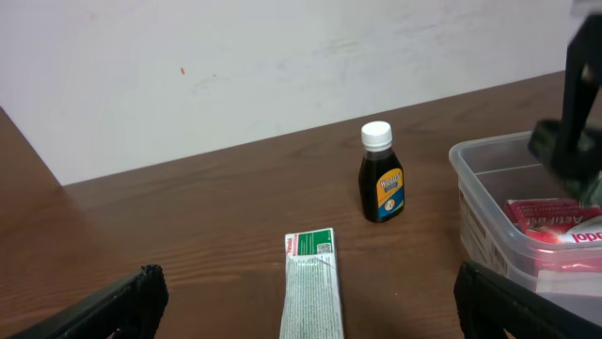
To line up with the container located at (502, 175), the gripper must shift right.
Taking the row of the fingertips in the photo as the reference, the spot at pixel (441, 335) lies below it.
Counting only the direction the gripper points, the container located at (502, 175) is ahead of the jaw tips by 0.18 meters.
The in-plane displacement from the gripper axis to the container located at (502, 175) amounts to 0.18 meters to the right and 0.06 meters down.
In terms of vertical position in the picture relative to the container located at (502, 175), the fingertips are further down.
